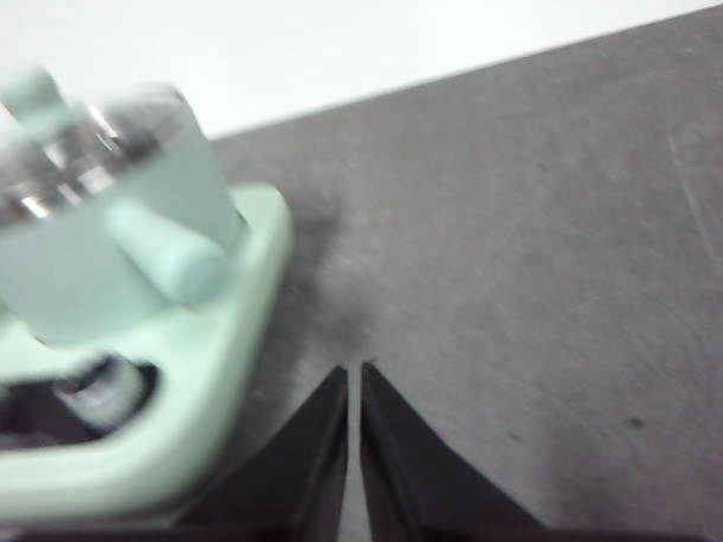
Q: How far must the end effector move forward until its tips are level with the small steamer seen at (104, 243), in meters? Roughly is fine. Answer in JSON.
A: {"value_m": 0.16}
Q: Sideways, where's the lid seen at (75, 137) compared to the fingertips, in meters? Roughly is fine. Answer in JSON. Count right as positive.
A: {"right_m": -0.16}
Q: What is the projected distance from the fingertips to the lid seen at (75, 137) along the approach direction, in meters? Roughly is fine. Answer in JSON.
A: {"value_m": 0.21}
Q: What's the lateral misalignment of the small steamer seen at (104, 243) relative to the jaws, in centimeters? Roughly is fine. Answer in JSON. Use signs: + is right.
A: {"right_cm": -13}
